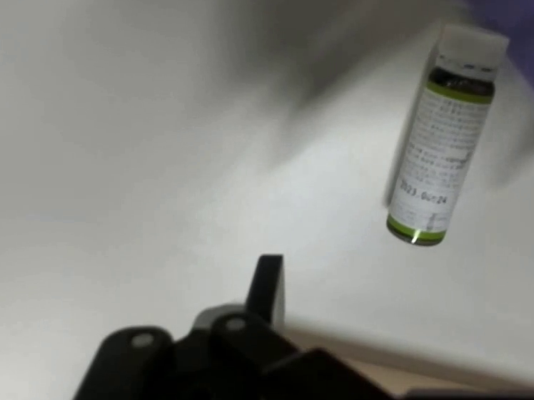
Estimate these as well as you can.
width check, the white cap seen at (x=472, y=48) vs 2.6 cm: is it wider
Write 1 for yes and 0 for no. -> 0
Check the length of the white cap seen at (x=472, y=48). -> I make the white cap seen at (x=472, y=48) about 2.2 cm.
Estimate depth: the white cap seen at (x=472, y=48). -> 17.2 cm or so.
